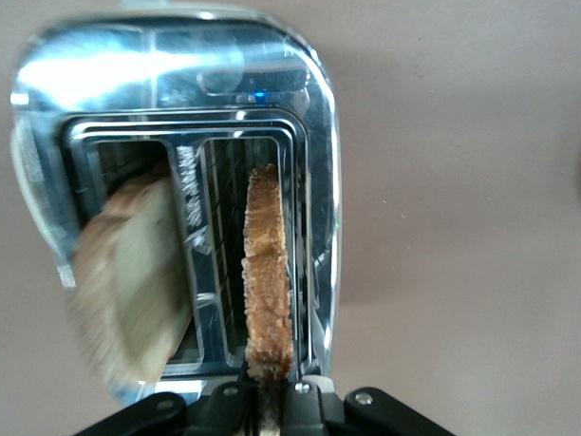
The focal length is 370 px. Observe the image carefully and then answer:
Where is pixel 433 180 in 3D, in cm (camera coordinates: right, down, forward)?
(14.9, -3.9, 37.9)

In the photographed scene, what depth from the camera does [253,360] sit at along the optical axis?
0.419 feet

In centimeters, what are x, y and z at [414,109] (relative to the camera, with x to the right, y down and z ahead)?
(11.9, -10.4, 35.0)

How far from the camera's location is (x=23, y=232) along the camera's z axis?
38.0 cm

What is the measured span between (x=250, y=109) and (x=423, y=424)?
0.138 meters

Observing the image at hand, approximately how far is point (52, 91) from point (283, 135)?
0.340 feet

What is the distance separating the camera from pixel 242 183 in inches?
8.53

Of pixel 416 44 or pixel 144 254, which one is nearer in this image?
pixel 144 254

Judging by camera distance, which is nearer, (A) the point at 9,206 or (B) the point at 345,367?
(A) the point at 9,206

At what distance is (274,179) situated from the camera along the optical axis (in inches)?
7.03

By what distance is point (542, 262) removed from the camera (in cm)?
42.4

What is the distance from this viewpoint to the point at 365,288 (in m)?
0.426

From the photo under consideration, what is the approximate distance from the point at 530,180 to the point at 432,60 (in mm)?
170

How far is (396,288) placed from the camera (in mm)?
428

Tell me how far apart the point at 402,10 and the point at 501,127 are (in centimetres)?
15.1

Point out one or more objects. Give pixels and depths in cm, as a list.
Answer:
- slice [268, 276]: 12.5 cm

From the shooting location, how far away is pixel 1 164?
352 mm

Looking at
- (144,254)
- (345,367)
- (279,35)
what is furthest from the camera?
(345,367)
